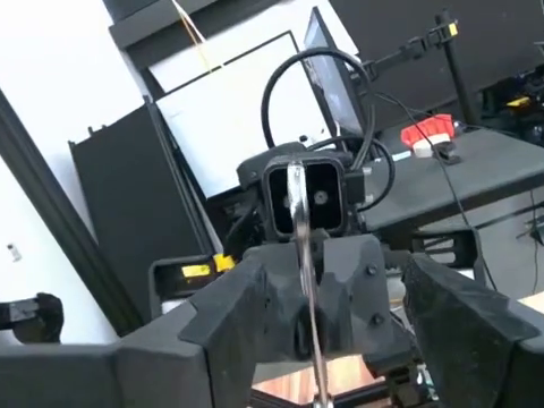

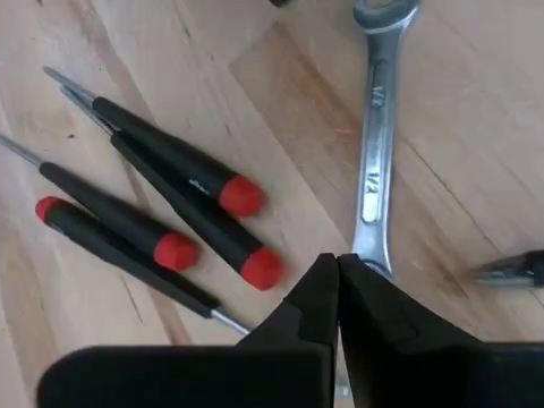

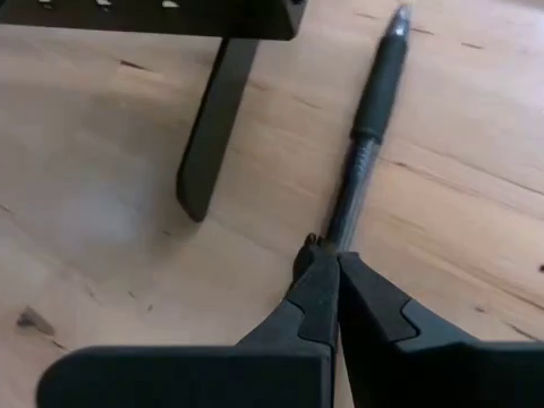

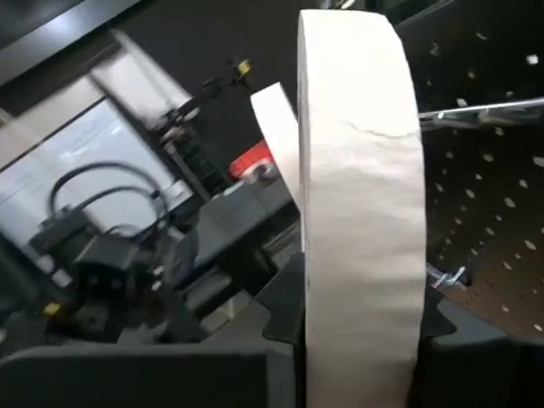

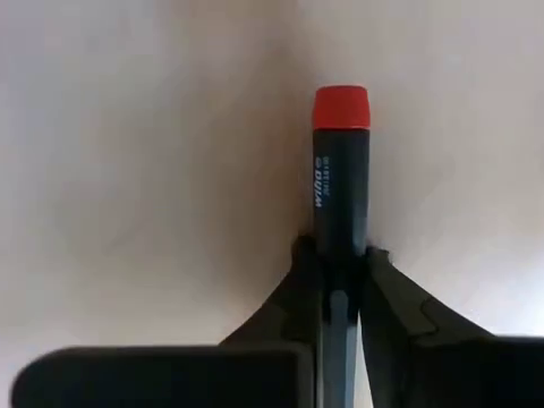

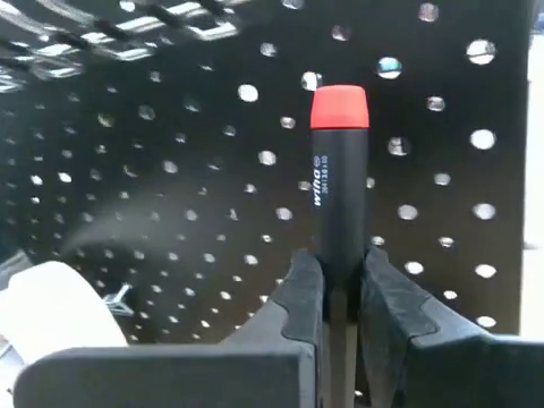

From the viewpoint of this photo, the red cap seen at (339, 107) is 0.09 m away.
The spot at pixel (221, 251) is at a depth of 0.18 m.
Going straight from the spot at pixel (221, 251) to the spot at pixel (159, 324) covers 0.10 m.
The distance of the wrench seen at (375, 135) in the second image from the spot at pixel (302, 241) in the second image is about 0.05 m.
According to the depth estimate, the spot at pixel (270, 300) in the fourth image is 0.07 m from the camera.
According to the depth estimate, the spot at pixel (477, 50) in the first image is 2.83 m from the camera.
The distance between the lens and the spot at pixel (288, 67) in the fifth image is 0.09 m.
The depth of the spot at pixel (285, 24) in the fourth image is 3.17 m.
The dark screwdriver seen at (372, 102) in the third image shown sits 0.11 m from the camera.
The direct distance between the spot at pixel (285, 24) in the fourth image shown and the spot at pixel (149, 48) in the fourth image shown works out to 1.15 m.
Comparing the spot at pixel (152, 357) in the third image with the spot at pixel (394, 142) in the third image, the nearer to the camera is the spot at pixel (152, 357) in the third image.
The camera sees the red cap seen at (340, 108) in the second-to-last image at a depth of 0.08 m.
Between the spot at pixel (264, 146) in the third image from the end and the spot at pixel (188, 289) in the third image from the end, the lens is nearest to the spot at pixel (188, 289) in the third image from the end.
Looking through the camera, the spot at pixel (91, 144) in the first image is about 2.90 m away.
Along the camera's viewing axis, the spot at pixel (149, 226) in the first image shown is 2.83 m out.
